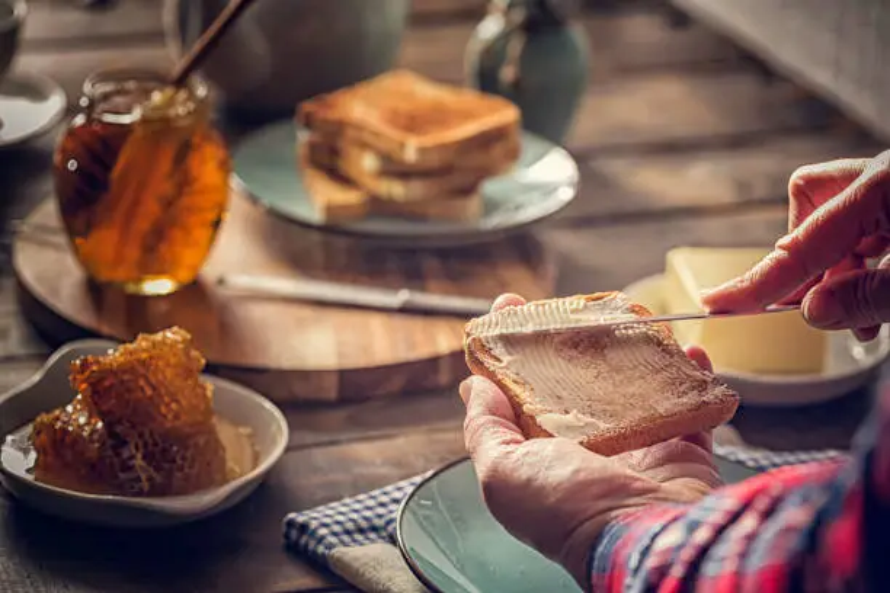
- Estimate, in the real 3D scene, the distance from the butter knife seen at column 637, row 321 to the teal ceramic plate seen at column 500, row 194. No need to be exact.
- 1 foot.
- Estimate, in the real 3D scene, the distance from the surface at column 751, row 6 to the slice of toast seen at column 595, row 374. No need to be exact.
- 2 feet.
- Estimate, in the real 3D scene, the distance from the surface at column 279, row 12 to the surface at column 54, row 42. No need to be exact.
- 1 foot.
- Checking: how far is the butter knife seen at column 637, row 321 from my camera right now? No need to be exact.
- 3 feet.
- camera to the slice of toast seen at column 595, row 374 longer than camera to the teal ceramic plate seen at column 500, row 194? Return a boolean.
- False
